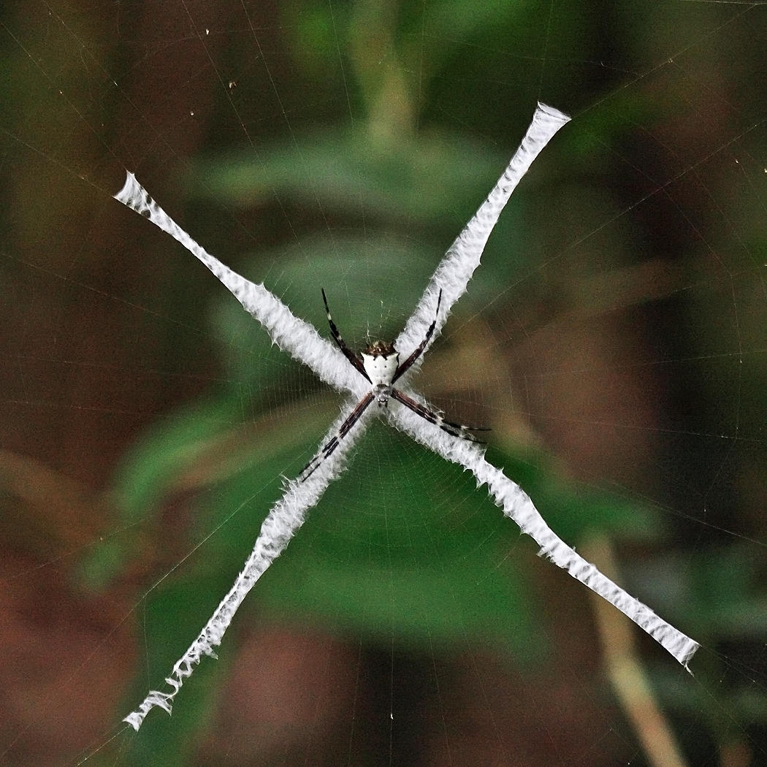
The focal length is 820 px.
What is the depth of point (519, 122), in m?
0.104
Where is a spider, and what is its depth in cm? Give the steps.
Location: (383, 388)
Endpoints: (299, 475), (435, 323)
Size in the image = sqrt((435 - 299)^2 + (475 - 323)^2) = 204 px
True size: about 2.8 cm
Distance = focal length * true size / size in the image = 820 * 2.8 / 204 = 11.3 cm
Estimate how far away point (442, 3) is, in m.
0.103
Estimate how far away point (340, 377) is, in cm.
11.3
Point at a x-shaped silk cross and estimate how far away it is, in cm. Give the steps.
Location: (400, 416)
Endpoints: (170, 706), (538, 108)
Size in the image = sqrt((538 - 170)^2 + (706 - 108)^2) = 702 px
True size: about 9.7 cm
Distance = focal length * true size / size in the image = 820 * 9.7 / 702 = 11.3 cm
